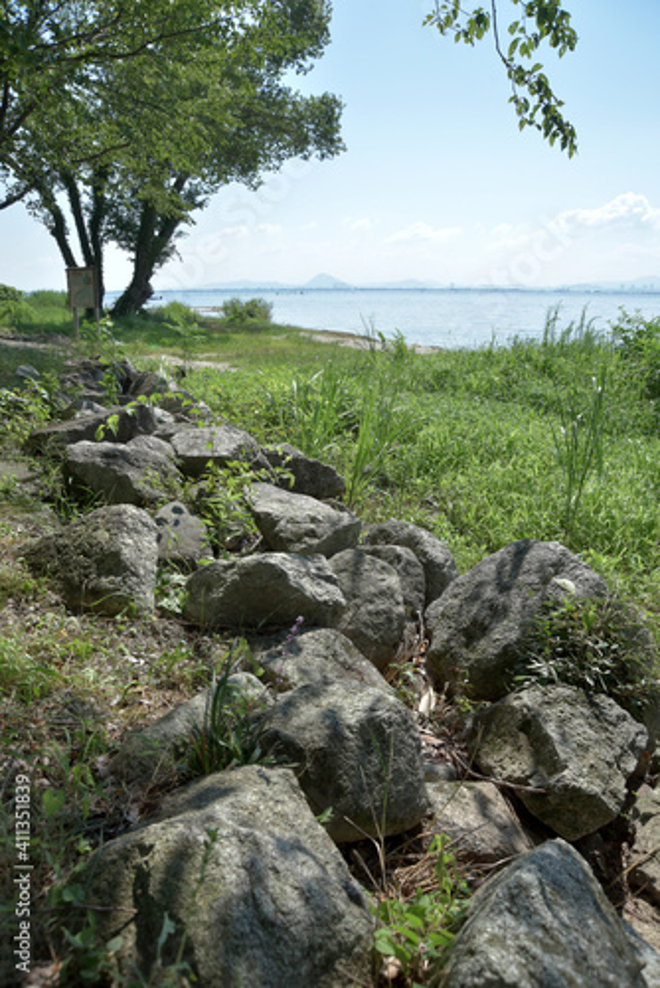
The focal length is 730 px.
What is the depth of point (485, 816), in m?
2.398
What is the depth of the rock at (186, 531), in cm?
352.5
